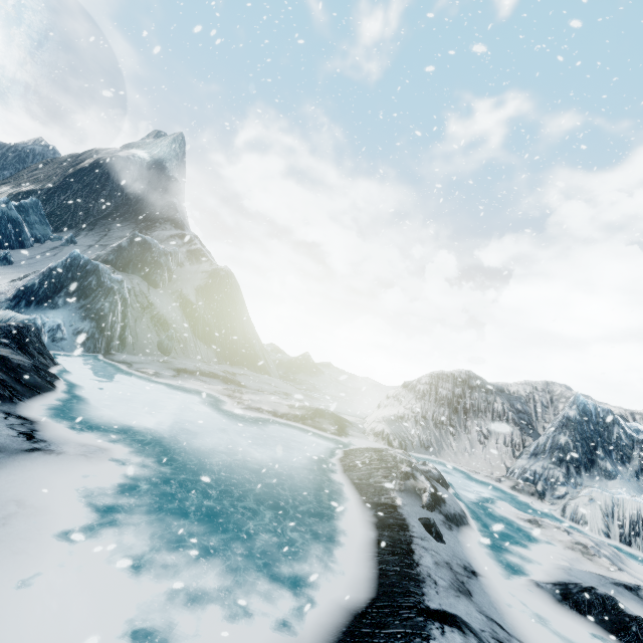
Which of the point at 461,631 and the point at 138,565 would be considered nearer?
the point at 461,631

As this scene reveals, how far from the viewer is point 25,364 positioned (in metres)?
10.5

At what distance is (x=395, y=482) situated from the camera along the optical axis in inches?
356

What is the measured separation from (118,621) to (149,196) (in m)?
51.6

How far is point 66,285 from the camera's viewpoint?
2108 cm

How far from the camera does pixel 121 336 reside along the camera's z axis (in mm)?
22375

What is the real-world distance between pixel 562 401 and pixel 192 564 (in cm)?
2340

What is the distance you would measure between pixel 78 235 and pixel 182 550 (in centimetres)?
4157

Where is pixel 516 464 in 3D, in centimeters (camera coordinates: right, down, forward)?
(978, 717, 1609)

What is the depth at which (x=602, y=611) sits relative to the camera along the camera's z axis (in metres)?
5.63

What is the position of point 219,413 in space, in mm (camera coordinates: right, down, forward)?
(-4403, 3970, 13883)

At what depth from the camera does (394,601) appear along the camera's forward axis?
4473 mm

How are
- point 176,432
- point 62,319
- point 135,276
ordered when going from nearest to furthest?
point 176,432 → point 62,319 → point 135,276

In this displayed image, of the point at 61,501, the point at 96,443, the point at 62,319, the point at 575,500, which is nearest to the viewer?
the point at 61,501

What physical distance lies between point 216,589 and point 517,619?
15.9ft

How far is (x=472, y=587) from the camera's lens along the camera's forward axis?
17.9 feet

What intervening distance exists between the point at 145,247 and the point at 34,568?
31502 millimetres

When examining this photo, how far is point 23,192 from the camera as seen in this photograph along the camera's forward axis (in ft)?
116

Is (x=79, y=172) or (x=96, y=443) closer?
(x=96, y=443)

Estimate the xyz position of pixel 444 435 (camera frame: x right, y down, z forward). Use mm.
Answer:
(6903, 6395, 18031)

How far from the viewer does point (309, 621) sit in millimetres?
4117

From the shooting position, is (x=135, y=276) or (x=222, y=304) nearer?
(x=135, y=276)

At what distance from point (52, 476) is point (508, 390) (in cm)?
2384
